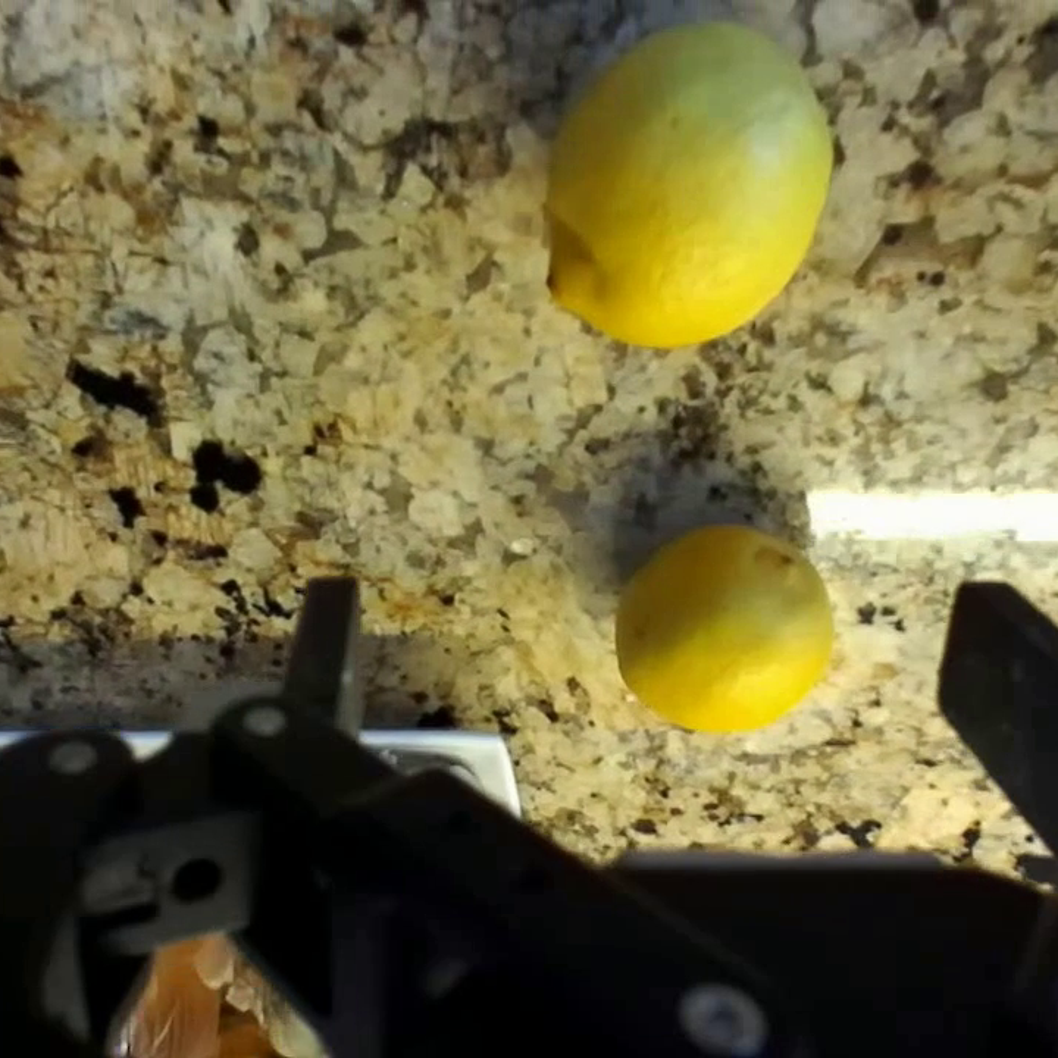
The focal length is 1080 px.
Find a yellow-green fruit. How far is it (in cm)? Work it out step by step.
Location: (694, 156)
Edge pixels: (554, 144), (816, 224)
Apparent span = √((816 - 554)² + (224 - 144)²) = 274 px
True span ≈ 5.9 cm
Depth = focal length · true span / apparent span = 1080 · 5.9 / 274 = 23.3 cm
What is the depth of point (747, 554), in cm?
29.1
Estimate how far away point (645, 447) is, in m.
0.31
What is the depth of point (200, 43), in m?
0.27
